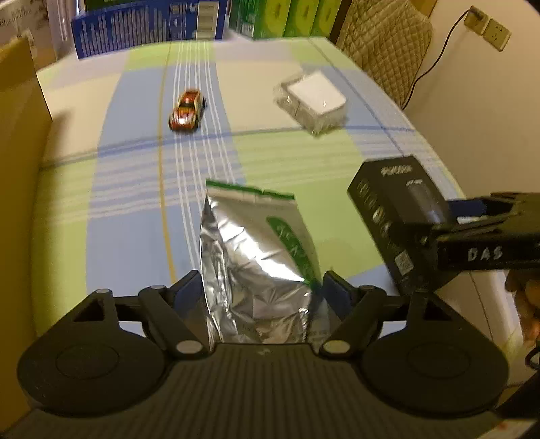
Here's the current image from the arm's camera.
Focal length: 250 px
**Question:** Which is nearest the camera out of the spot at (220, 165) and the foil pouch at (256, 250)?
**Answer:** the foil pouch at (256, 250)

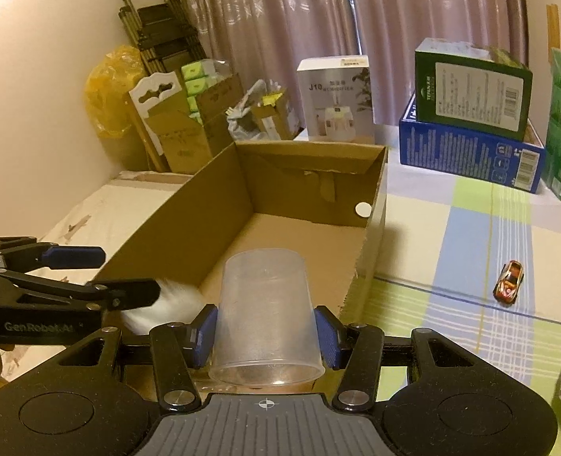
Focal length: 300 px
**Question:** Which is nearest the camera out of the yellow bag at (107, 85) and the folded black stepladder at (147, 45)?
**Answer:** the yellow bag

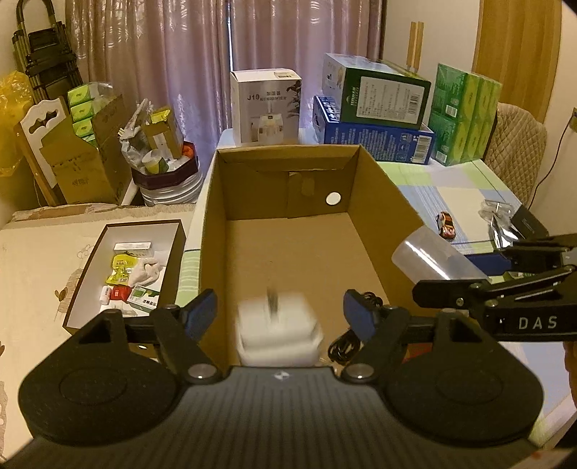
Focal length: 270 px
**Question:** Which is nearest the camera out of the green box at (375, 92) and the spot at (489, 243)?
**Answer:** the spot at (489, 243)

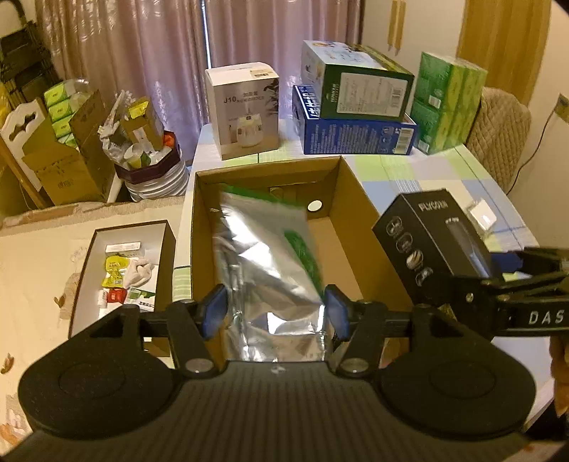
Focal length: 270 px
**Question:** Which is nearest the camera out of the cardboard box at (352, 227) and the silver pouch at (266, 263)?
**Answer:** the silver pouch

